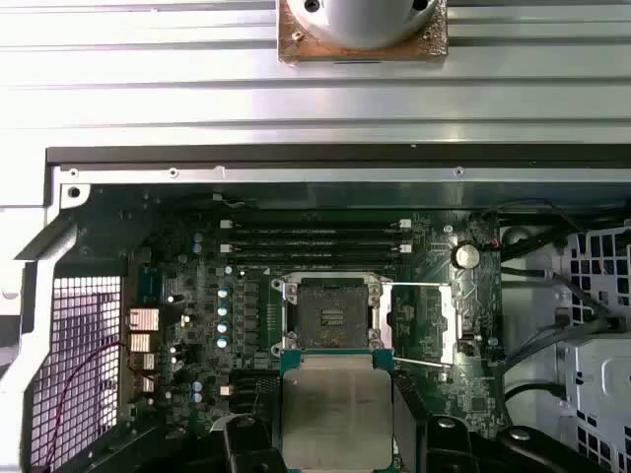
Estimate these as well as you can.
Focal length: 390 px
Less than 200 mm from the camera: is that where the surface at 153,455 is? Yes.
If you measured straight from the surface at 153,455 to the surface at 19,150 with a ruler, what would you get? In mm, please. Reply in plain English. 174 mm or so.
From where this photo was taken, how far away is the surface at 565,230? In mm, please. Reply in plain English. It's roughly 332 mm from the lens.
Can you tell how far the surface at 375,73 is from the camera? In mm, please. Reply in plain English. I'd say 364 mm.
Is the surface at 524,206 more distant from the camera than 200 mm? Yes.
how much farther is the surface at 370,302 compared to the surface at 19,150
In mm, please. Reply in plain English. The gap is 134 mm.
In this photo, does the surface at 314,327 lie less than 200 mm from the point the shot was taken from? No.
